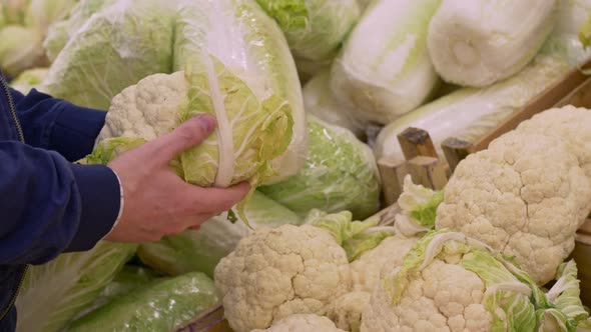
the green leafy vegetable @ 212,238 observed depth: 126.4 cm
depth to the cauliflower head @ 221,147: 92.8 cm
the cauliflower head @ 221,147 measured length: 18.9 cm
